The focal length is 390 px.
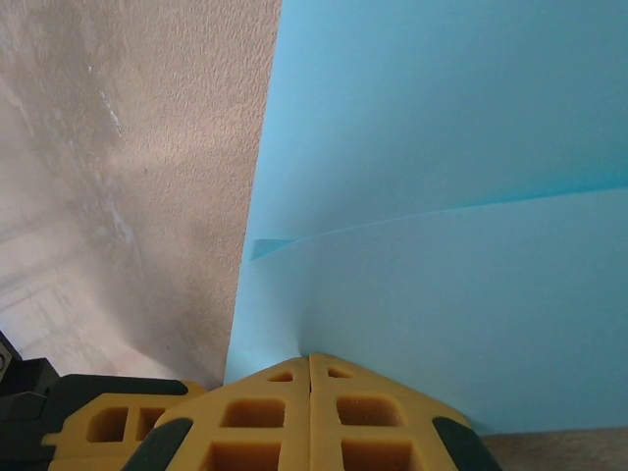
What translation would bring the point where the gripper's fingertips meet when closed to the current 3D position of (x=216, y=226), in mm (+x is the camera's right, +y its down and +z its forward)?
(-24, -36, 1)

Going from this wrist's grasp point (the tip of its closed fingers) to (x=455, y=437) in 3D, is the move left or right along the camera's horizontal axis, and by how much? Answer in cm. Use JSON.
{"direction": "right", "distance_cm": 2.1}

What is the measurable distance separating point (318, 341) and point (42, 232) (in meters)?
0.188

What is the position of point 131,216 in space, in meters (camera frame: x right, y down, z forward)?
(-0.058, -0.005, 0.124)

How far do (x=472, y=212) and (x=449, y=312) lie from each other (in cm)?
1.9

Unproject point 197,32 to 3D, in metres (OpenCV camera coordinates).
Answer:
(-0.021, -0.037, 0.071)

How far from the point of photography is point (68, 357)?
0.327m

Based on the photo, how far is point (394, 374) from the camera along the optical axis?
7.8cm

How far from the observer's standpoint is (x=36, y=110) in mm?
137

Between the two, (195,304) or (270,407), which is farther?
(195,304)

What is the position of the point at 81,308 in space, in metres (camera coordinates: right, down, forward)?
(-0.132, 0.043, 0.220)

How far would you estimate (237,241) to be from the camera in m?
0.092

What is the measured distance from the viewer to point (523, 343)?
0.062m

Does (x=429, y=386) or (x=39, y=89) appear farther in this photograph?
(x=39, y=89)

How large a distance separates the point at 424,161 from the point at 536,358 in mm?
36

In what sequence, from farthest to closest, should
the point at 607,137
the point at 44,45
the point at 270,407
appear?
the point at 44,45
the point at 270,407
the point at 607,137

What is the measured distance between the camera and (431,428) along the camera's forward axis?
6.1 centimetres

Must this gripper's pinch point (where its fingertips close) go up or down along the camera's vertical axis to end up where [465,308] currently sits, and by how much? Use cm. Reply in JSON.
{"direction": "up", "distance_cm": 2.1}

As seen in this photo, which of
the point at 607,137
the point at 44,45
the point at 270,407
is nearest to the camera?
the point at 607,137

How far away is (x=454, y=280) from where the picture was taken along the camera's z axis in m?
0.066

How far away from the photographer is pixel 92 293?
0.192 metres

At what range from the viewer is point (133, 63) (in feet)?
0.290

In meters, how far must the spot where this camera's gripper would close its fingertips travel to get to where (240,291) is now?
0.027

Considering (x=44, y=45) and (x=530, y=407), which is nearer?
(x=530, y=407)

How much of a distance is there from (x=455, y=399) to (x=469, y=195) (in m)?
0.038
